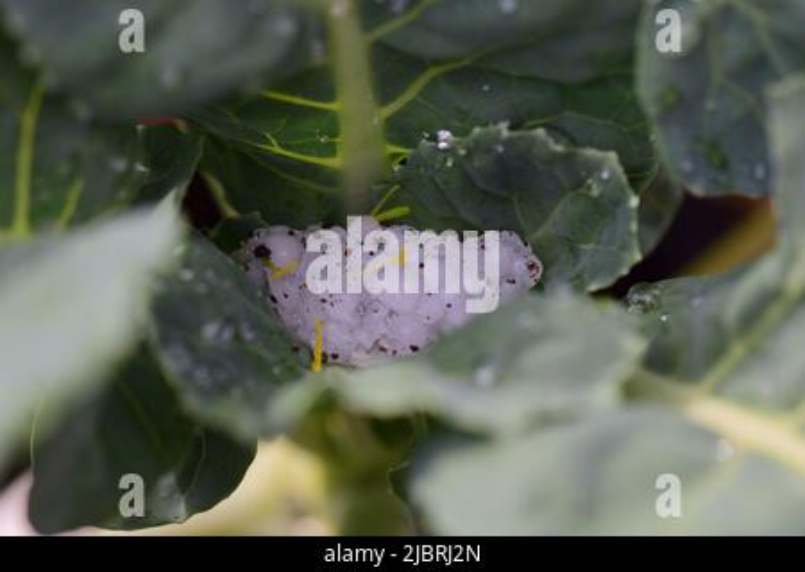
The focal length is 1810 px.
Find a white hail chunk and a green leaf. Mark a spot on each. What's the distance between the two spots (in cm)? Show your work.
White hail chunk: pixel (371, 311), depth ≈ 52.4 cm
Green leaf: pixel (508, 369), depth ≈ 41.7 cm
Offset across the image ≈ 3.5 cm
Depth offset = 52.4 - 41.7 = 10.7 cm
Distance = √(offset across the image² + depth offset²) = √(3.5² + 10.7²) = 11.3 cm
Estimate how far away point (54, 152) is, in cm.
46.7
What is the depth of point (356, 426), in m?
0.615
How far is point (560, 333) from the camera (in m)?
0.422
